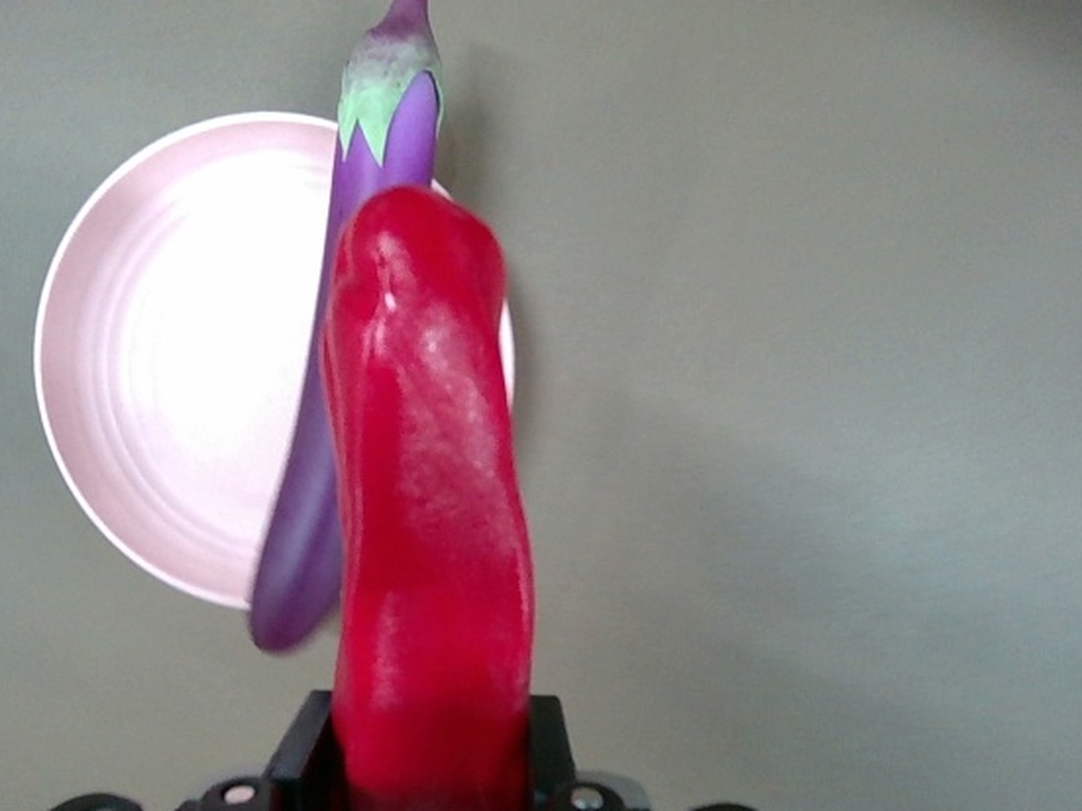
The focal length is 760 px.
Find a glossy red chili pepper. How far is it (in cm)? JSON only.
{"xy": [431, 684], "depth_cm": 12.4}
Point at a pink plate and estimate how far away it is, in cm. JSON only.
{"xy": [179, 297], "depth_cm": 32.3}
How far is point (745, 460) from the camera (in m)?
0.315
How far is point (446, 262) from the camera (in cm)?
11.8
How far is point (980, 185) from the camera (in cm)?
29.9
